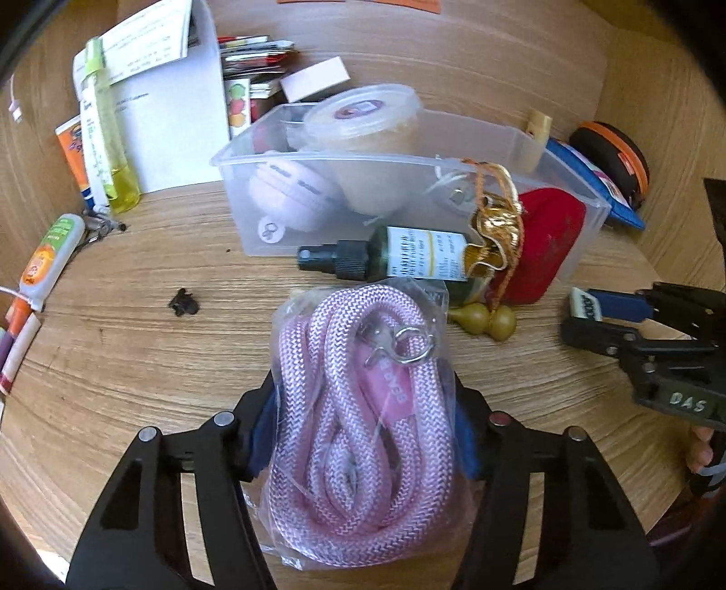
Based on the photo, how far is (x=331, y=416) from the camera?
9.2 centimetres

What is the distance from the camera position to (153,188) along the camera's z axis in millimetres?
243

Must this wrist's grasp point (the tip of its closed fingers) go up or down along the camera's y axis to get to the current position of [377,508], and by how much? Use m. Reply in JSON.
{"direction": "down", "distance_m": 0.033}

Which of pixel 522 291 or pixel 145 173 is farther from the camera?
pixel 145 173

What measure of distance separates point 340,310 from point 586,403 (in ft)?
0.50

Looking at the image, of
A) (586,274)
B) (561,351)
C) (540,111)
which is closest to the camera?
(561,351)

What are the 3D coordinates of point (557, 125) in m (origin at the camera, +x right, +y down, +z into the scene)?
(0.322, -0.279, 0.314)

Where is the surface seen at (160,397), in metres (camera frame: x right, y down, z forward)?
(-0.103, 0.053, 0.107)

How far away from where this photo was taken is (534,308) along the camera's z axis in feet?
0.54

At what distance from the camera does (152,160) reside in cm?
21.9

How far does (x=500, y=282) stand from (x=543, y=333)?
0.06 m

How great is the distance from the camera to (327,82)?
9.17 inches

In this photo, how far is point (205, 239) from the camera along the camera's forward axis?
0.19 metres

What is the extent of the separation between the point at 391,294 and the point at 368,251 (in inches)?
1.21

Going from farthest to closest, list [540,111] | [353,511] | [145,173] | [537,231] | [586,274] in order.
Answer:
[540,111] → [145,173] → [586,274] → [537,231] → [353,511]

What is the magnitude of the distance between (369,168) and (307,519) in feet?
0.49

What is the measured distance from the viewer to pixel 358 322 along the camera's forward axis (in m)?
0.11

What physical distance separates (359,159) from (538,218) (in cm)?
9.5

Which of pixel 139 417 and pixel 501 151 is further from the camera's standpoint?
pixel 501 151

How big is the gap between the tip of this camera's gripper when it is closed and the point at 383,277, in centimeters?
4.4

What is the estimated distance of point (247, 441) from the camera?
0.07m

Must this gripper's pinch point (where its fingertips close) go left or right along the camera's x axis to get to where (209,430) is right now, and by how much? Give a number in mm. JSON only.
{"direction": "left", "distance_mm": 45}

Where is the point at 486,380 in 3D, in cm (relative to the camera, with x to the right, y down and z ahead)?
(6.3, 4.5, 12.9)

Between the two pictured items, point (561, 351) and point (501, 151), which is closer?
point (561, 351)

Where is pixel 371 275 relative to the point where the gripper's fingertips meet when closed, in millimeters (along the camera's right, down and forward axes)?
(5, -44, 10)

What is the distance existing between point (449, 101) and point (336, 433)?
1.339 ft

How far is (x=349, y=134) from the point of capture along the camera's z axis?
0.383 ft
